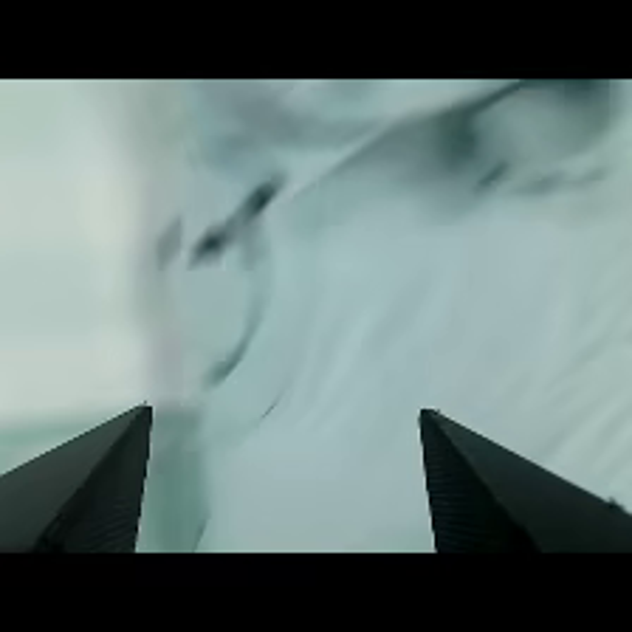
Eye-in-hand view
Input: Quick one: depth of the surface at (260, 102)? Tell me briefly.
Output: The camera sees the surface at (260, 102) at a depth of 10.6 in.
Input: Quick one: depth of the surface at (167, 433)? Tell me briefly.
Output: The camera sees the surface at (167, 433) at a depth of 11.5 in.
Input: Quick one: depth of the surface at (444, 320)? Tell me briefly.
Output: The camera sees the surface at (444, 320) at a depth of 12.5 in.
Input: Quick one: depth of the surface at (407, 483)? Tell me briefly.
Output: The camera sees the surface at (407, 483) at a depth of 13.2 in.
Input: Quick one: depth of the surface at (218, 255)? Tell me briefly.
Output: The camera sees the surface at (218, 255) at a depth of 11.0 in.
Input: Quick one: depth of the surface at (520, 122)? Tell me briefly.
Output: The camera sees the surface at (520, 122) at a depth of 12.1 in.
